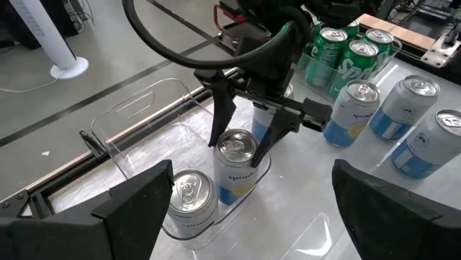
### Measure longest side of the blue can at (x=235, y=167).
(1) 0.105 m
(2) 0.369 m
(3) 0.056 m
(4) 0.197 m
1

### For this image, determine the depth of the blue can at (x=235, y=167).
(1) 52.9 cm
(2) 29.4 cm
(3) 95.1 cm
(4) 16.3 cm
2

